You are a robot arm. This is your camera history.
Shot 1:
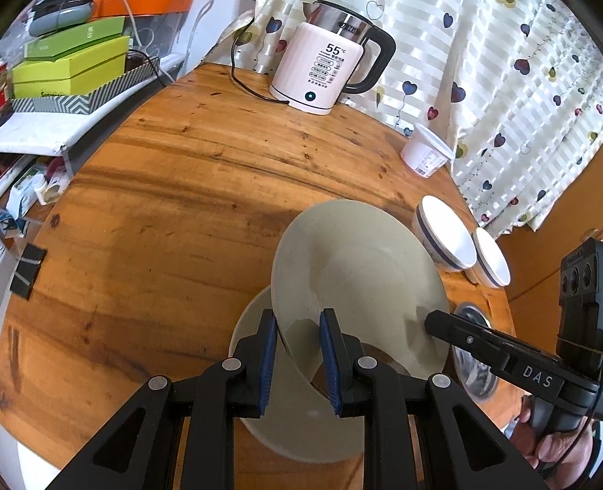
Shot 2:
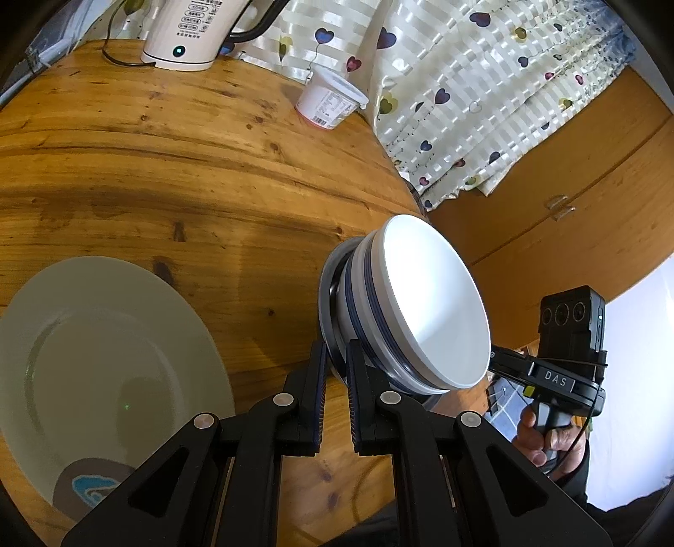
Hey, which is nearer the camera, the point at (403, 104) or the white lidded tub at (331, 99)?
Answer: The white lidded tub at (331, 99).
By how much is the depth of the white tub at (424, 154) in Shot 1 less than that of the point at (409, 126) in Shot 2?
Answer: 32.7 cm.
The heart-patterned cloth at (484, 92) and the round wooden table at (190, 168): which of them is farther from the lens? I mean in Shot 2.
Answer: The heart-patterned cloth.
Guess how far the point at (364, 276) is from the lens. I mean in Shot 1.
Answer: 16.6 cm.
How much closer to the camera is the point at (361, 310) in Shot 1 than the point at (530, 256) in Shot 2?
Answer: 63.7 cm.
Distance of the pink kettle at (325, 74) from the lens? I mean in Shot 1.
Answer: 37.8 cm.
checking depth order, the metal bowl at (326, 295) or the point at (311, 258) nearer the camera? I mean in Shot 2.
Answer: The metal bowl at (326, 295).
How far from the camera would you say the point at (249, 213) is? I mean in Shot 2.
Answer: 22.3 cm.
